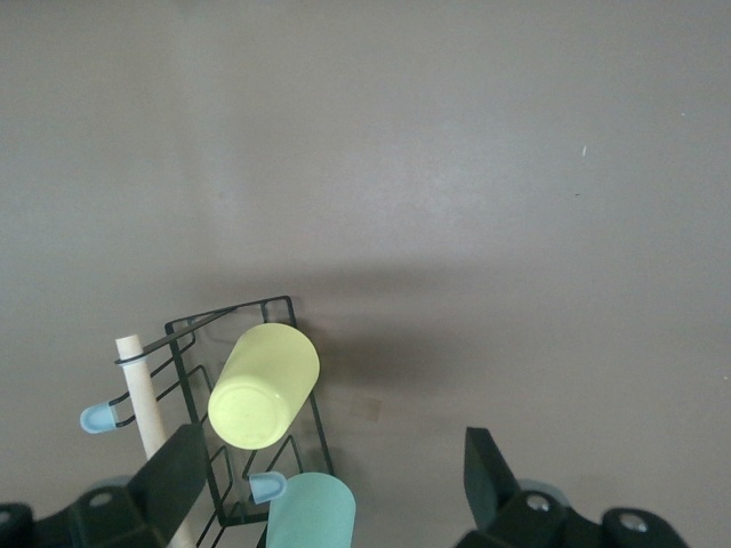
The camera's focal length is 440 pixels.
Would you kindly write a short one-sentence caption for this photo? A robot gripper approaches a black wire rack holding pastel cups on a plain grey surface.
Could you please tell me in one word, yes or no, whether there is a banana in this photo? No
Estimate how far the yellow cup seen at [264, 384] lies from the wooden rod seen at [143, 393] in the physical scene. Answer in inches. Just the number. 3.0
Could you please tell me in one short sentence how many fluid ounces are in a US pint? There are 16 US fluid ounces in a US pint.
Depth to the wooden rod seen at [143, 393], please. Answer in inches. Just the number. 10.9
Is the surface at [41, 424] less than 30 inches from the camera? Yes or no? Yes.
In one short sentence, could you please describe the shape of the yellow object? It is roughly cylindrical, with rounded edges at its closed end.
